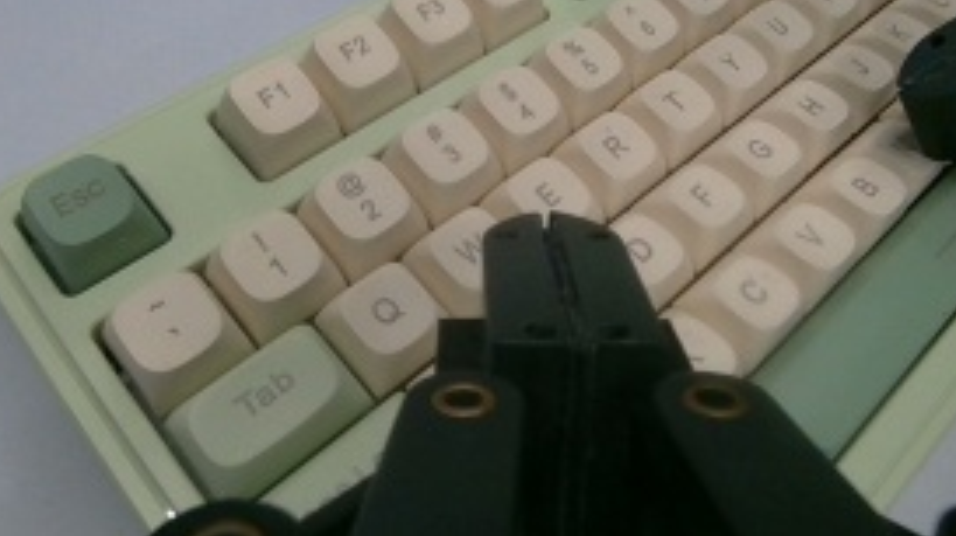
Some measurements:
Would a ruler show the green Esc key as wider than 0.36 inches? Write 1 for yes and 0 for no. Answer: 1
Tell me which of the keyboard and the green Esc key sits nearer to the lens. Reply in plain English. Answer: The green Esc key is in front.
